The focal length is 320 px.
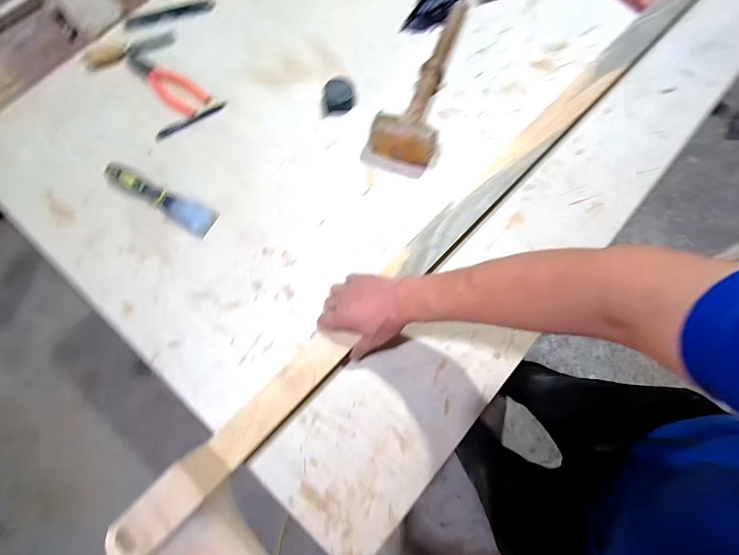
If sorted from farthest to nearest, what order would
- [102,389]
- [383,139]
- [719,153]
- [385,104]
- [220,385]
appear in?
1. [719,153]
2. [102,389]
3. [385,104]
4. [383,139]
5. [220,385]

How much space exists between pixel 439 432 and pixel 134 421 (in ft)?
4.076

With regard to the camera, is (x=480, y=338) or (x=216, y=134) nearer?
(x=480, y=338)

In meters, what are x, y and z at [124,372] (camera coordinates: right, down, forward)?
(-0.916, 0.355, 1.200)

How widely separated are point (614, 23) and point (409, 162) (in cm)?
50.0

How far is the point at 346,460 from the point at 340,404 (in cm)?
7.7

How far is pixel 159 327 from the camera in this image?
499 millimetres

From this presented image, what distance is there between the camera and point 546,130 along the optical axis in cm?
53.3

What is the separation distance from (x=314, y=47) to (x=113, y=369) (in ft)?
4.187

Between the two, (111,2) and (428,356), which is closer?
(428,356)

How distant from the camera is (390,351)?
0.493m

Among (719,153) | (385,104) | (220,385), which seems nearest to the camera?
(220,385)

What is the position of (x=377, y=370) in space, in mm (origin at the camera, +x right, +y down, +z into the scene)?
(12, 141, 487)

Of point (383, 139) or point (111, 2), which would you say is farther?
point (111, 2)

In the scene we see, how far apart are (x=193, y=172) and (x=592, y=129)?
2.338 ft

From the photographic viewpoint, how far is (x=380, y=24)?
2.081ft

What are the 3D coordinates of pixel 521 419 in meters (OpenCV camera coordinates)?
(0.559, 0.521, 1.179)

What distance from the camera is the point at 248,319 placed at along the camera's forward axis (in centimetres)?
50.8

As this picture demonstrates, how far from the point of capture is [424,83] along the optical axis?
556mm

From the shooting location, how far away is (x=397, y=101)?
0.587m

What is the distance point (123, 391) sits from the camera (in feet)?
3.863

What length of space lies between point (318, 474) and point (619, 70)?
2.732 feet

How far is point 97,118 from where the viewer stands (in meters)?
0.580
